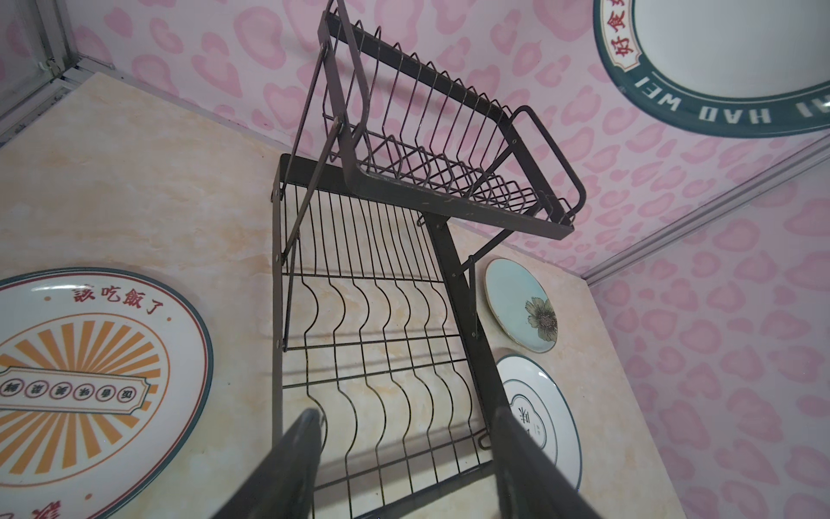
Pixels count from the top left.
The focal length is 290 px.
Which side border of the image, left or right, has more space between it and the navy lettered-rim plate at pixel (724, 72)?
left
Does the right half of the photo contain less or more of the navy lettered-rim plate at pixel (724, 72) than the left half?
more
